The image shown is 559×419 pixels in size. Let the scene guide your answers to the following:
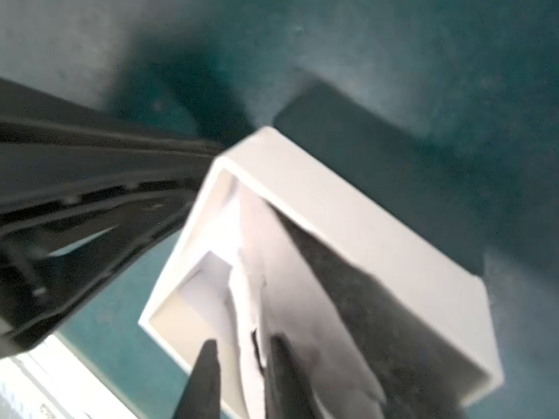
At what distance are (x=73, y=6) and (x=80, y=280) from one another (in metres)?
0.096

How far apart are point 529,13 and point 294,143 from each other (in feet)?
0.200

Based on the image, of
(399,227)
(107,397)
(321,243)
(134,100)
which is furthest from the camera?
(107,397)

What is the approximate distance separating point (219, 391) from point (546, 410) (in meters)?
0.090

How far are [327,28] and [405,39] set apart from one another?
2.0 centimetres

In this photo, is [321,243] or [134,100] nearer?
[321,243]

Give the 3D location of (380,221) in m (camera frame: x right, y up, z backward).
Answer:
(0.027, -0.002, -0.101)

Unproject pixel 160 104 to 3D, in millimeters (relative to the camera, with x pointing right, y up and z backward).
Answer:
(-44, 36, -122)

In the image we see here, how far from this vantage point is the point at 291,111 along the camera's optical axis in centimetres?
10.6

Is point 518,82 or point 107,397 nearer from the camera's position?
point 518,82

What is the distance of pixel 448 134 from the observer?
9.4 cm

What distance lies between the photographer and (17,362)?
0.263m

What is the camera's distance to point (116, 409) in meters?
0.221

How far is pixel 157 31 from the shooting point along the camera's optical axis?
111mm

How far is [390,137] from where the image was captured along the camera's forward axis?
9.9 cm

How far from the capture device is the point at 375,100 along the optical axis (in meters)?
0.096

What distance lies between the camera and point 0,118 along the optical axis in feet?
0.255

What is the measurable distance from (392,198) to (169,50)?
0.084 m

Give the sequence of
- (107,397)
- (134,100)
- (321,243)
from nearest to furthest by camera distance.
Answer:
(321,243) < (134,100) < (107,397)

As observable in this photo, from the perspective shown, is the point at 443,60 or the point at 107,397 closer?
the point at 443,60

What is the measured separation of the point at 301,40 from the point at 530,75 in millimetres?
53

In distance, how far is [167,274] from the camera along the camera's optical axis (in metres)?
0.103

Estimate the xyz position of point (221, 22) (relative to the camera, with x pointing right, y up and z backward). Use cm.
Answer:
(-1.8, 5.4, -10.2)
